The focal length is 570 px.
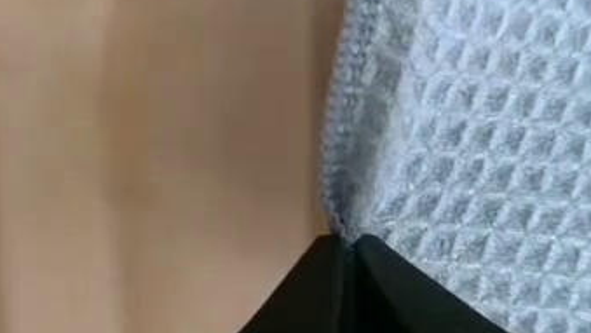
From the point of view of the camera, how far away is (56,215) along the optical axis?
6.06 inches

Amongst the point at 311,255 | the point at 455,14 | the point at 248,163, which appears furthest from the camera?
the point at 248,163

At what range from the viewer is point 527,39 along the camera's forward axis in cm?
12.4

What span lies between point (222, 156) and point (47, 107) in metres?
0.049

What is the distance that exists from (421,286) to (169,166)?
84 millimetres

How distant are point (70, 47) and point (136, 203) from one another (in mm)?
43

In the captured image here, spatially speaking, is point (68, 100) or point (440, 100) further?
point (68, 100)

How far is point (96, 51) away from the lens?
5.68 inches

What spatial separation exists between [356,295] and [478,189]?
0.173 ft

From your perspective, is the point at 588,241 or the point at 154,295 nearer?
the point at 588,241

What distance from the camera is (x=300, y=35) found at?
0.136m

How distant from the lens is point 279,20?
136 millimetres

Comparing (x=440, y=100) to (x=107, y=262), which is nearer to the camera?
(x=440, y=100)

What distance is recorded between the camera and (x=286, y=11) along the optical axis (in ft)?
0.445

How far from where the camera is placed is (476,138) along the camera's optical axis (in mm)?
127

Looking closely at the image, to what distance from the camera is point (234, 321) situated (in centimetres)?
15.2

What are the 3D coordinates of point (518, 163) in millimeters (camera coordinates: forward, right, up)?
(128, 51, 1)

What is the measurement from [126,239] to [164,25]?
5.7 centimetres

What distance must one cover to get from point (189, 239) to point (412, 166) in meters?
0.062

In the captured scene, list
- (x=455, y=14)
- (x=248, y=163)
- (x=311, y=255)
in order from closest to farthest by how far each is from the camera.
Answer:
(x=311, y=255) < (x=455, y=14) < (x=248, y=163)

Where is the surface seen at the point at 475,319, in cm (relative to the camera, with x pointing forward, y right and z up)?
(7.2, 2.3, -1.9)

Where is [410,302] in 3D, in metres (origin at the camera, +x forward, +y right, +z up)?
(0.076, 0.015, -0.018)

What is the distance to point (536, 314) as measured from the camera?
0.439 feet
